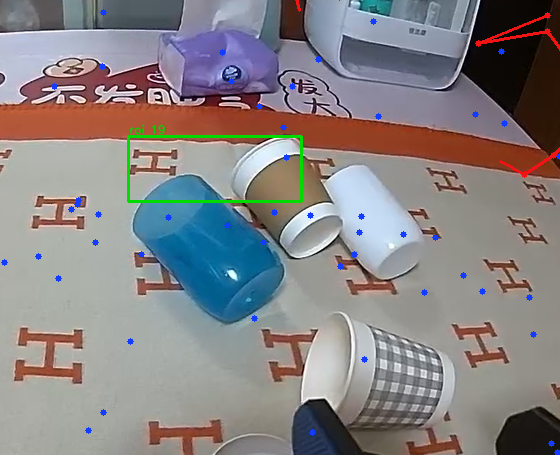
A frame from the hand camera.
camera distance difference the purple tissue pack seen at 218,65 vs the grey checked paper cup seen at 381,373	0.324m
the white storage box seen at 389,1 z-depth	0.709m
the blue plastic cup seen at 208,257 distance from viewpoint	0.344m
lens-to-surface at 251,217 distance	0.457m
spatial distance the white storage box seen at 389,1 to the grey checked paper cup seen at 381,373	0.618m
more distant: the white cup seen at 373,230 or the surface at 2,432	the white cup seen at 373,230
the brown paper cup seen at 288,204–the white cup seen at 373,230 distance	0.075m
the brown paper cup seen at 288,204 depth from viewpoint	0.406m
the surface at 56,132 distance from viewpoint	0.500m
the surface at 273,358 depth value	0.349m
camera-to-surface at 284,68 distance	0.751m
